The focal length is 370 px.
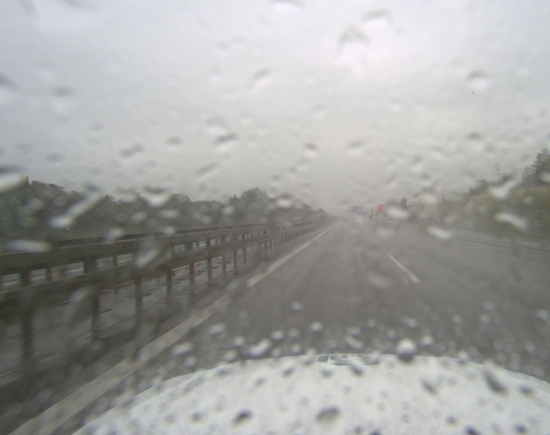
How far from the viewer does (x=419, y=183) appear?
109 feet

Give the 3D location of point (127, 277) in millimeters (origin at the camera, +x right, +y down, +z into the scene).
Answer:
(-2465, 1023, 7138)

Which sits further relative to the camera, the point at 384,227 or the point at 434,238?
the point at 434,238

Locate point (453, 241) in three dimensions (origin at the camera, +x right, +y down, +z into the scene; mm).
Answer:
(16540, 2156, 31764)

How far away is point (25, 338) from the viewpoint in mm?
5585

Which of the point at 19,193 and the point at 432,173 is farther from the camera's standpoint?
the point at 19,193

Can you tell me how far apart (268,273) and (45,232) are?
36.9 meters

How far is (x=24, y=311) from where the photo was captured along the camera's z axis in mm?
5227

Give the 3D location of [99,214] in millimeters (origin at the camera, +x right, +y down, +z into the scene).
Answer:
(-19718, -395, 48303)

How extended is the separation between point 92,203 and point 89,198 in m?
0.59

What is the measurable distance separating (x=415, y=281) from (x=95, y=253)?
6.29 meters

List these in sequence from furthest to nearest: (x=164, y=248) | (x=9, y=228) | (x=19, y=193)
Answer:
(x=19, y=193)
(x=9, y=228)
(x=164, y=248)

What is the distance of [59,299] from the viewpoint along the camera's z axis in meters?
5.69

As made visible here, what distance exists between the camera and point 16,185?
39037 mm

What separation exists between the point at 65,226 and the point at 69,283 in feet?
137

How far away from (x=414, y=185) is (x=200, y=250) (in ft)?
91.0

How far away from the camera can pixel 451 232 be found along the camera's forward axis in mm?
31934

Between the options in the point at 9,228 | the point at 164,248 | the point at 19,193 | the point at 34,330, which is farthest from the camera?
the point at 19,193

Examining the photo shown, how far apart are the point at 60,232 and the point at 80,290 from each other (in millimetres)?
40424

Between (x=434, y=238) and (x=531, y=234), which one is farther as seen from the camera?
(x=434, y=238)

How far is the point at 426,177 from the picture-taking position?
109 ft

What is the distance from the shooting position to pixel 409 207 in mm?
33655

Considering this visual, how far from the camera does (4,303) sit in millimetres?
5045
